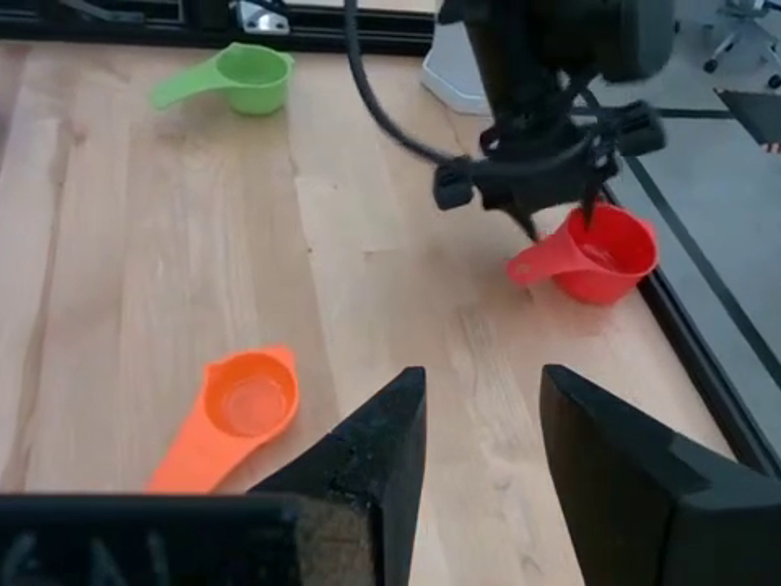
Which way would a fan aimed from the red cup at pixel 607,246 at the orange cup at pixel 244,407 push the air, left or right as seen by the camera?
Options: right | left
left

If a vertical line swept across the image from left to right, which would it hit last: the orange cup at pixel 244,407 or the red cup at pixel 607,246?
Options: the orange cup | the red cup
the red cup

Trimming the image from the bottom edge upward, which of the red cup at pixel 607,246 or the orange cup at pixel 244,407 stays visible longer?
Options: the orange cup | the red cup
the red cup

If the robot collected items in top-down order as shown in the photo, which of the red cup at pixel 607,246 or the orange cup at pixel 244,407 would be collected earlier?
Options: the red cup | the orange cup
the red cup

